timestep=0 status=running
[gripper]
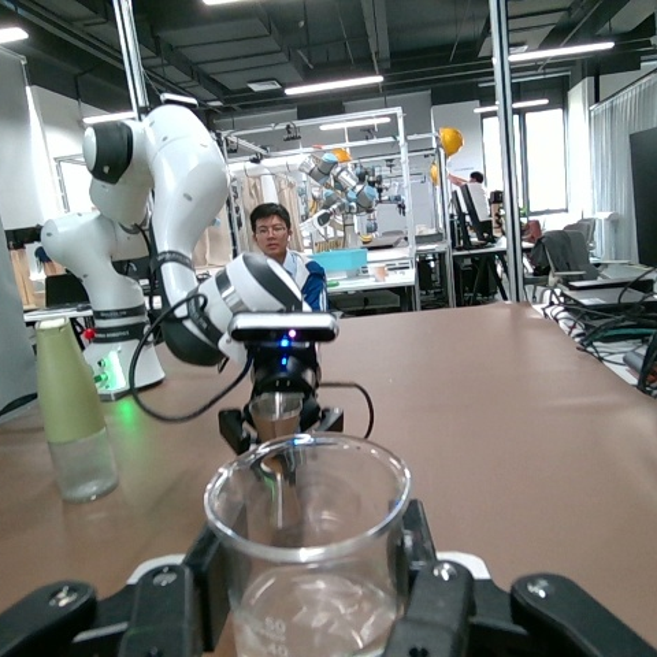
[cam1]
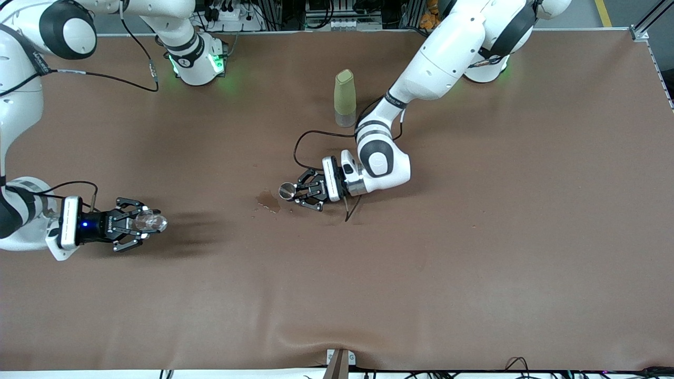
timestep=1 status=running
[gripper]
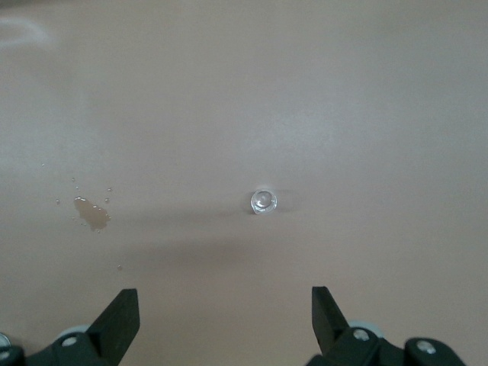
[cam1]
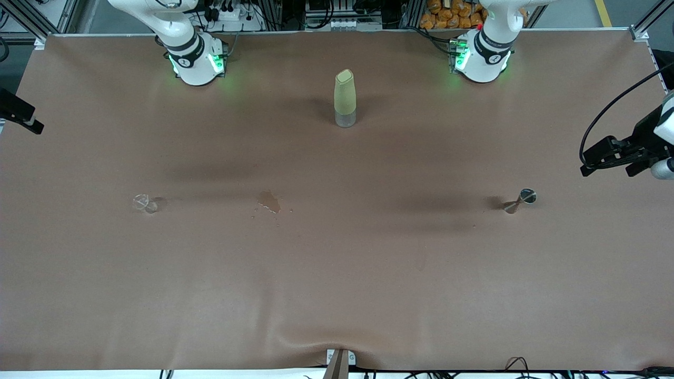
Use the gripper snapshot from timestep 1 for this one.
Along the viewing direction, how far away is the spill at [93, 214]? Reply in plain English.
I'd estimate 26 inches.
